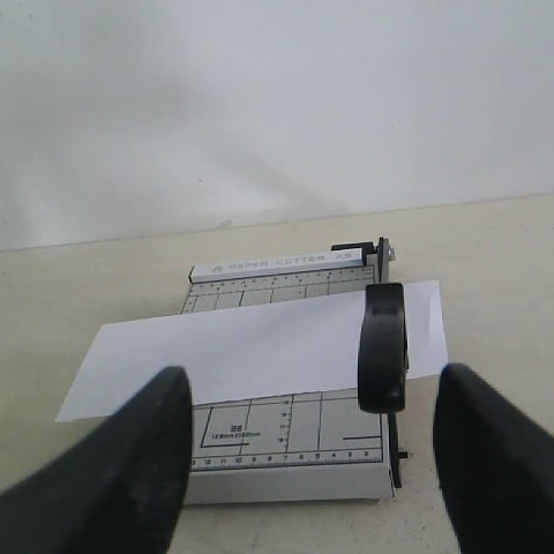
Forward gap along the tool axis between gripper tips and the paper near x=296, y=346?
It's 11.1 in.
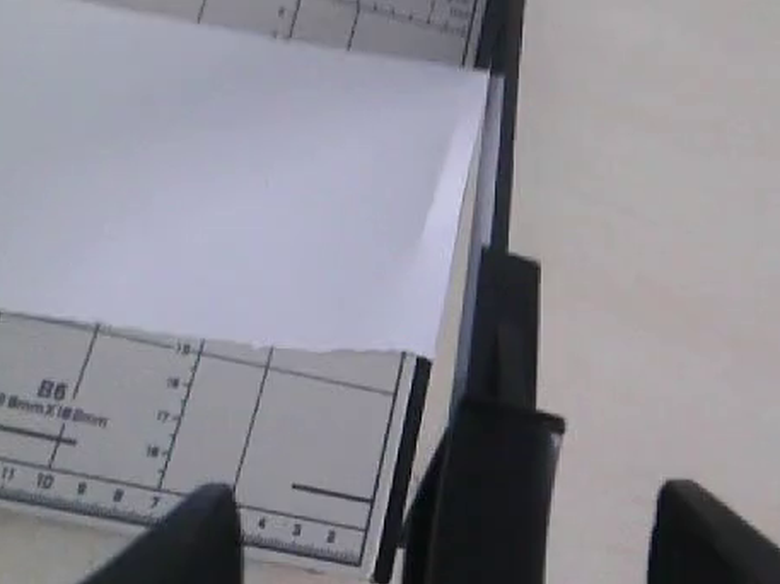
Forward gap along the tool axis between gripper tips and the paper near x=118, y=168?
It's 6.4 in.
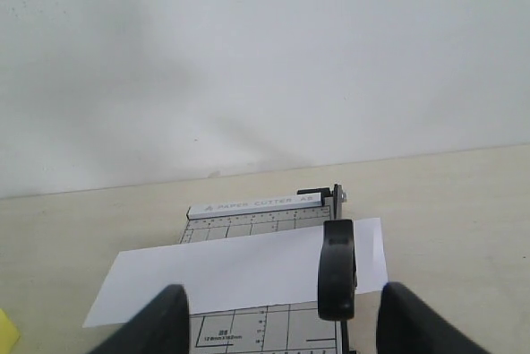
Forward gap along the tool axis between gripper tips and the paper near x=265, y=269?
It's 11.1 in.
